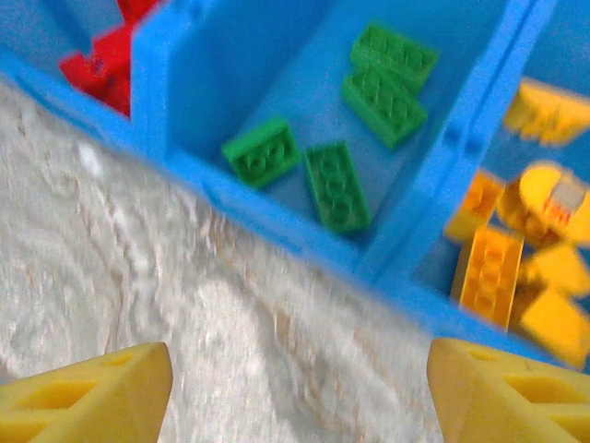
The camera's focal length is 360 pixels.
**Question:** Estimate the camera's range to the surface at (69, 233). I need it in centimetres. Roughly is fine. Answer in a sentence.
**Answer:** The surface at (69, 233) sits about 26 centimetres away.

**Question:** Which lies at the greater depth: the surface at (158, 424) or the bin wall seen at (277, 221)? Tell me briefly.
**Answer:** Probably the bin wall seen at (277, 221).

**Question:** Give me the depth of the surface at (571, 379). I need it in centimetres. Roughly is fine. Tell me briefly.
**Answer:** Roughly 7 centimetres.

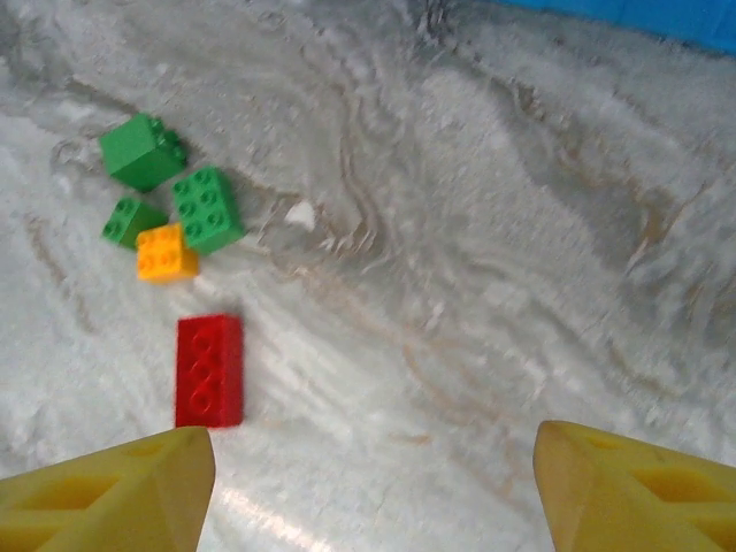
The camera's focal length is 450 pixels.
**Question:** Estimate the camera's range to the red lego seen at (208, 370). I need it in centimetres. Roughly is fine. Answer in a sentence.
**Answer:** The red lego seen at (208, 370) sits about 26 centimetres away.

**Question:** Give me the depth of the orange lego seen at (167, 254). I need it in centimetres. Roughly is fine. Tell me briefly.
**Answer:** Roughly 28 centimetres.

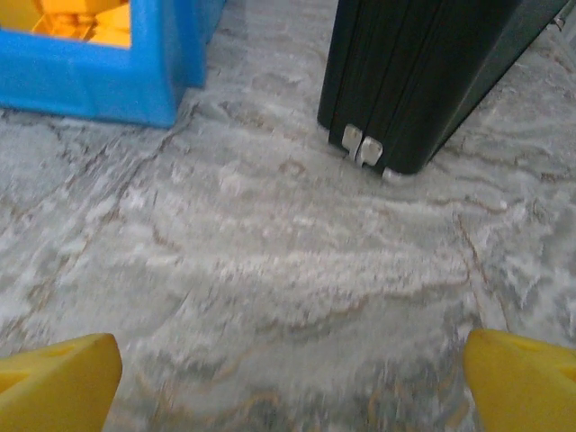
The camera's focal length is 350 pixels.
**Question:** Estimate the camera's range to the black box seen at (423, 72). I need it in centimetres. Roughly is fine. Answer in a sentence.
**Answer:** The black box seen at (423, 72) sits about 14 centimetres away.

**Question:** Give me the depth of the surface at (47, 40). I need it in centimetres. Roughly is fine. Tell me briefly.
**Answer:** Roughly 16 centimetres.

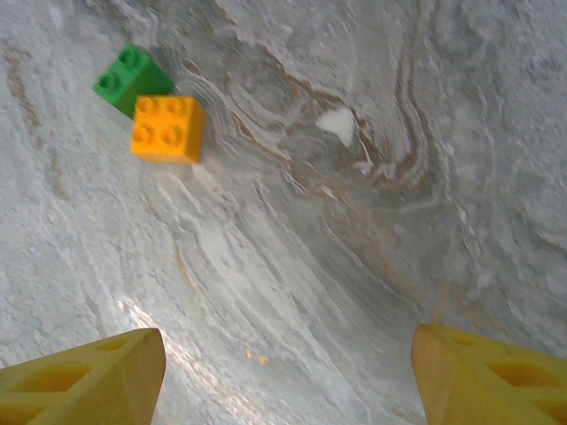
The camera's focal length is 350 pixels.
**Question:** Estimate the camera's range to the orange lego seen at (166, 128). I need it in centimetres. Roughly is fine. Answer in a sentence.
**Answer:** The orange lego seen at (166, 128) sits about 18 centimetres away.

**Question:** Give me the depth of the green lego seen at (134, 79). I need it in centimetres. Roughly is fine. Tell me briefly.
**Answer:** Roughly 18 centimetres.

